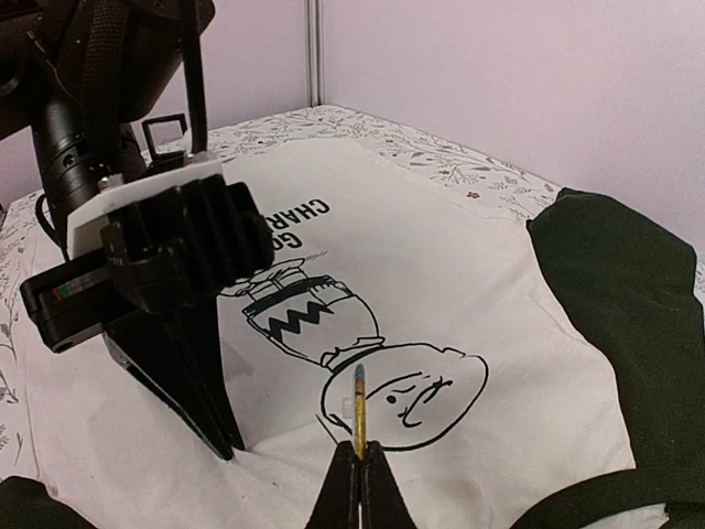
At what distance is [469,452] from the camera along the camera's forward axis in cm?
17.9

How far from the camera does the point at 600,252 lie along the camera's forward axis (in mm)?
322

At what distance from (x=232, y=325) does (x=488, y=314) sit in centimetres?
18.7

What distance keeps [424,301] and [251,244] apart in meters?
0.216

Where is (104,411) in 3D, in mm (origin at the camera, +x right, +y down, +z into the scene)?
(-160, 95, 191)

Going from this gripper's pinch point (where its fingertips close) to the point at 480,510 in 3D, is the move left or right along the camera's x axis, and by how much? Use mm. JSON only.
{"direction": "right", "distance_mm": 61}

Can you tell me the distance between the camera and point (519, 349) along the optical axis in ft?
0.777

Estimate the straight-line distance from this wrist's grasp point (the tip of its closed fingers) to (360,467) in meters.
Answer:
0.007

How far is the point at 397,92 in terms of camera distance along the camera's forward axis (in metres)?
0.650

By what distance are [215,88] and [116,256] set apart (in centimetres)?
73.8

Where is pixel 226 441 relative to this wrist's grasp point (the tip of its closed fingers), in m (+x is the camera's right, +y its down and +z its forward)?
(-0.057, 0.025, 0.053)

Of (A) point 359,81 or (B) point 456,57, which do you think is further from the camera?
(A) point 359,81

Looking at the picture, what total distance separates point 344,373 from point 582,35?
0.478 meters

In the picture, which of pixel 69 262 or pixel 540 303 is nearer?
pixel 69 262

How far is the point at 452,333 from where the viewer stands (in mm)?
252

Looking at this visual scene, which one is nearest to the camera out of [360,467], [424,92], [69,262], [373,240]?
[360,467]

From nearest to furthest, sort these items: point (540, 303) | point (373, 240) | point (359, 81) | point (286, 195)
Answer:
point (540, 303) → point (373, 240) → point (286, 195) → point (359, 81)

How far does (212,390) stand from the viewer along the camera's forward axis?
0.142 metres

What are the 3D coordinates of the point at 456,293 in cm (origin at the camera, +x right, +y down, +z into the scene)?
(8.0, 2.4, 28.6)

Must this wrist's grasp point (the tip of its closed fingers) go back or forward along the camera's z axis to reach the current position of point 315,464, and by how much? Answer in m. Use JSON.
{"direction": "forward", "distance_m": 0.084}

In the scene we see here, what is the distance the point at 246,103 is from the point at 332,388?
70.9cm

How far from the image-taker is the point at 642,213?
38.1cm

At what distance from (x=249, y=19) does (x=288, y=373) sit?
0.732m

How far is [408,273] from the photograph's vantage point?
0.308 meters

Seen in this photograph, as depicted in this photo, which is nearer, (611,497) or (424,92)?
(611,497)

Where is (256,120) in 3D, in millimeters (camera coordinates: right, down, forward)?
(-201, -292, 718)

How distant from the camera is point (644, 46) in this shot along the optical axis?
0.297m
